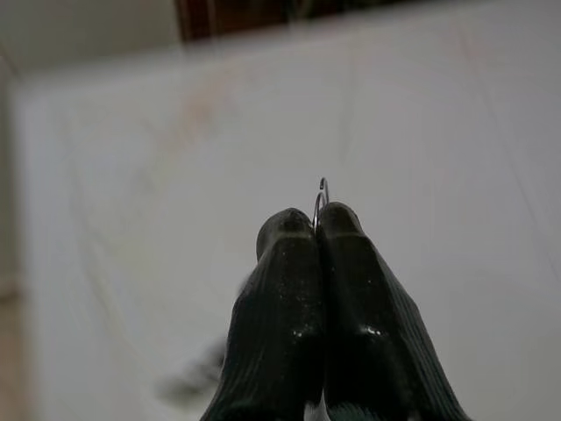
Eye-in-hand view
The distance between the lens and point (102, 241) is 0.18 m.
The offset in depth of point (95, 265) relative to point (71, 396) is 0.04 m.
Straight-line distance, point (95, 265) to point (282, 218): 0.13 m.
Between point (163, 122) and point (282, 218), the greater distance from the camera belongs to point (163, 122).
